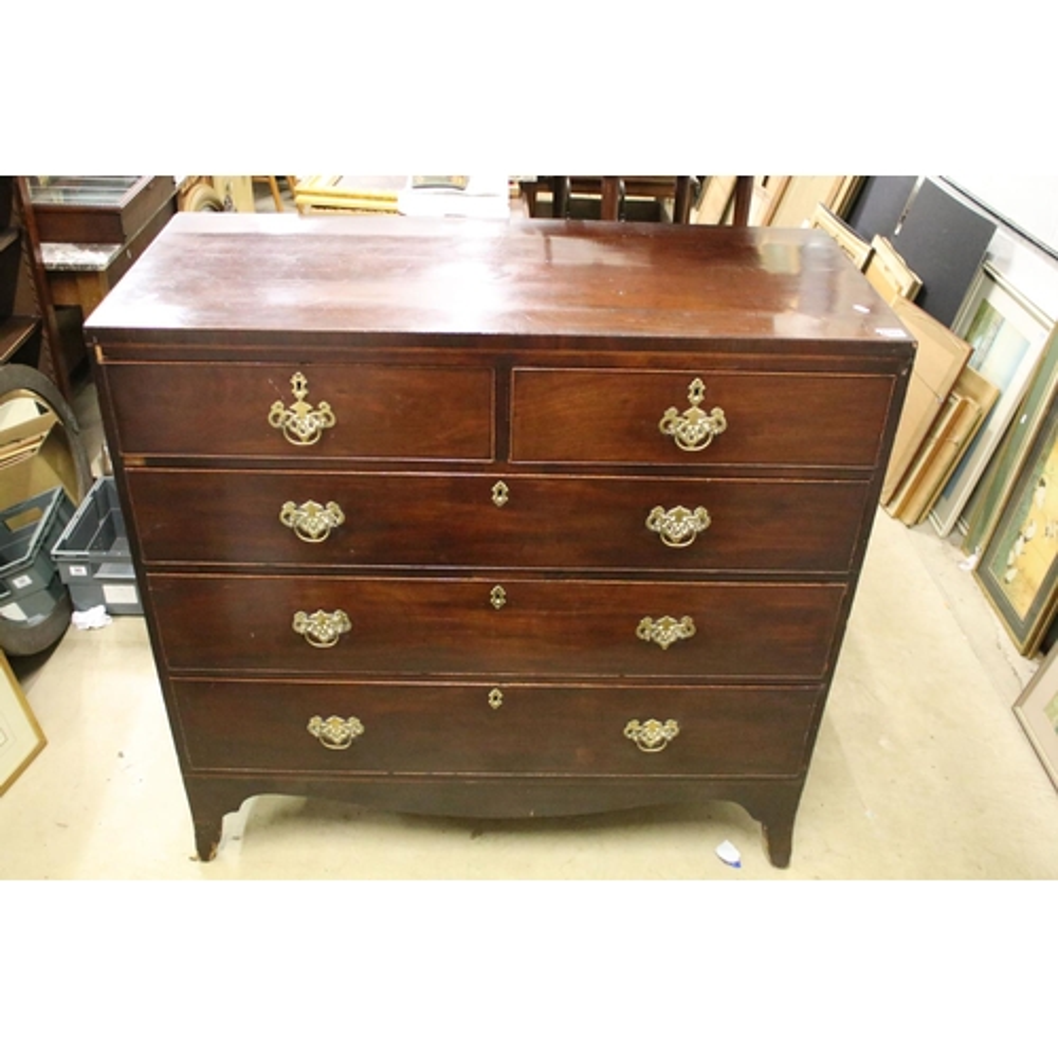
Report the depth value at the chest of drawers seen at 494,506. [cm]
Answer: 197.9cm
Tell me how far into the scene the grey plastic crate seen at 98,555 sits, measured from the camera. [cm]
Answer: 270.8cm
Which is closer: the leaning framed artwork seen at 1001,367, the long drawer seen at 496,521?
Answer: the long drawer
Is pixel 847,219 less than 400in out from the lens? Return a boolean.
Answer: true
